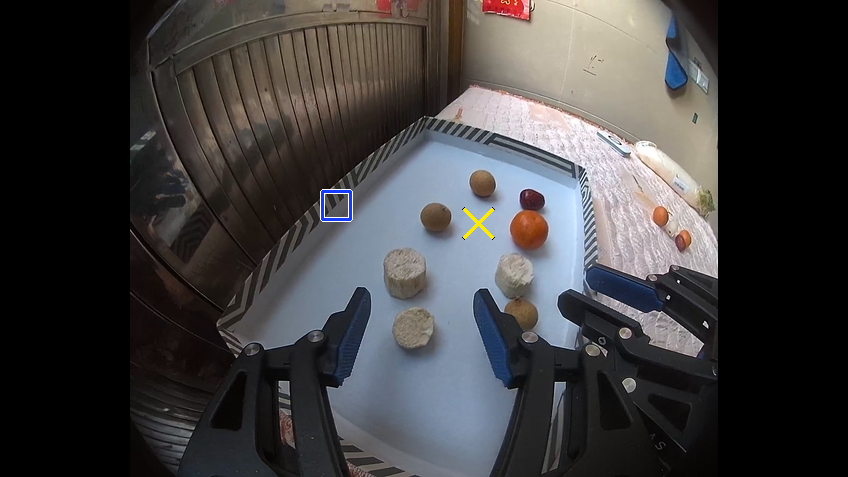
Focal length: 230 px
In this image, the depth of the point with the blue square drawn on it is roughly 19 centimeters.
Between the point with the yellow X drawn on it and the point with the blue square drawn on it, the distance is 13 centimeters.
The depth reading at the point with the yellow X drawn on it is 20 centimeters.
